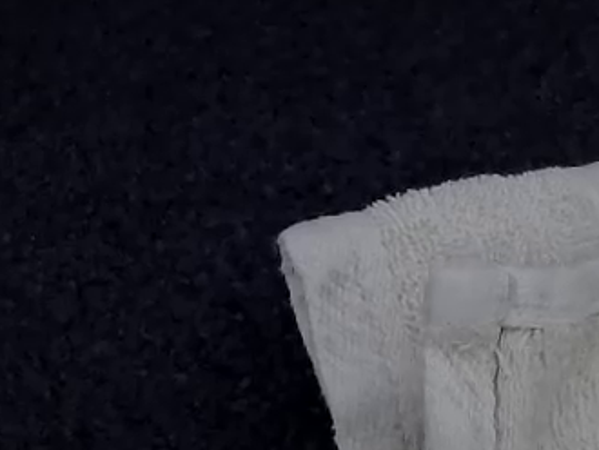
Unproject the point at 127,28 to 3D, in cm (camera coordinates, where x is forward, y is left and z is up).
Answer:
(24.9, 4.4, 5.0)

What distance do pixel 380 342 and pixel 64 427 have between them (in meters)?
0.075

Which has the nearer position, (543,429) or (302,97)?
(543,429)

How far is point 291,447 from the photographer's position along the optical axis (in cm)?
20.8

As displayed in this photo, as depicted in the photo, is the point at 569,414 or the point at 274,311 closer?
the point at 569,414

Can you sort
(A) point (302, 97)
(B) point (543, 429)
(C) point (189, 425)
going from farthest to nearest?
(A) point (302, 97)
(C) point (189, 425)
(B) point (543, 429)

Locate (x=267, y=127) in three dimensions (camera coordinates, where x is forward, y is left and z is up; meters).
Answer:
(0.237, 0.008, 0.023)

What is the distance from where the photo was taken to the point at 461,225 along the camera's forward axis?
191 millimetres

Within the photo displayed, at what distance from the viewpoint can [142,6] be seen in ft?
0.825

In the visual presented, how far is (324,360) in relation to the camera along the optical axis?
18.5 cm

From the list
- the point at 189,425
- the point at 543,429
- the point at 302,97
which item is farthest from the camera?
the point at 302,97

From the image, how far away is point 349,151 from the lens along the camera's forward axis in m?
0.234

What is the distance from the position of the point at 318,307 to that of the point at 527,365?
42mm

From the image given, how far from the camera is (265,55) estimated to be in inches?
9.64

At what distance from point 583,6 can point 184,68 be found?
0.105 metres

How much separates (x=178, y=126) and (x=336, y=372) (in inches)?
3.23

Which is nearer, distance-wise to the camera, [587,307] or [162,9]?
[587,307]

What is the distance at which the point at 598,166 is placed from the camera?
0.203 metres

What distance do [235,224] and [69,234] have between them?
3.9cm

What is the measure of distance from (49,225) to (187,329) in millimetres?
42

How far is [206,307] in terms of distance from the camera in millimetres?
220

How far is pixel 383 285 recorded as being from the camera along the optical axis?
187 mm

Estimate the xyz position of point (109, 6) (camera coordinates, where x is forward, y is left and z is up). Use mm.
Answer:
(252, 49, 57)
